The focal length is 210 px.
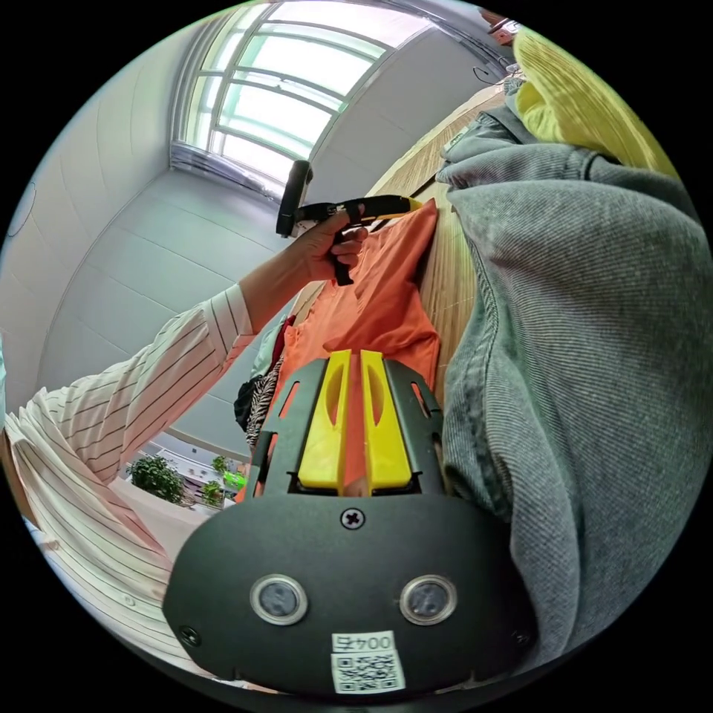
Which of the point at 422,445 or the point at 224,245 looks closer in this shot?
the point at 422,445

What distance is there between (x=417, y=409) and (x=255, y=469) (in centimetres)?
6.6

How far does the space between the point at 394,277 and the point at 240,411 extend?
104.4cm

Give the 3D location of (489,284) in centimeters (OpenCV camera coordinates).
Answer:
(8.3, -4.8, 11.2)

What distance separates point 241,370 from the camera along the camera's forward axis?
1697 millimetres

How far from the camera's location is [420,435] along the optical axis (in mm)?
72

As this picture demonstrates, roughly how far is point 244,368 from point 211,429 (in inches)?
24.77

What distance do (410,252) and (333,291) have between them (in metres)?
0.339

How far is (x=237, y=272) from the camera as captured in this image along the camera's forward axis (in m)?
1.751

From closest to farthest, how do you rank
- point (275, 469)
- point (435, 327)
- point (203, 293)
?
point (275, 469) → point (435, 327) → point (203, 293)

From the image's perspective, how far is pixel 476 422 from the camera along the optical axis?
6.5cm

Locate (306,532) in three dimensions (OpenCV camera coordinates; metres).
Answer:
(-0.013, 0.043, 0.040)

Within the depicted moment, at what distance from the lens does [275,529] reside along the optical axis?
40 millimetres

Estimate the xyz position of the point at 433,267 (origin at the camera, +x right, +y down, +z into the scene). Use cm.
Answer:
(9.5, -11.9, 23.8)

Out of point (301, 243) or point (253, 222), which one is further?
point (253, 222)

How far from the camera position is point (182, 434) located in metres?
1.313

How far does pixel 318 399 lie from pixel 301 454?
0.087 ft

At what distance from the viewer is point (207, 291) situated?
157.5 cm

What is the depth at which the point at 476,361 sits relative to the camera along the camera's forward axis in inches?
3.11

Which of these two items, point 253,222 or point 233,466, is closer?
point 253,222

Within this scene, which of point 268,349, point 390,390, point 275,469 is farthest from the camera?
point 268,349

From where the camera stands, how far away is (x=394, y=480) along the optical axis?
5.9 centimetres

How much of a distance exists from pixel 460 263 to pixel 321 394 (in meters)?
0.206
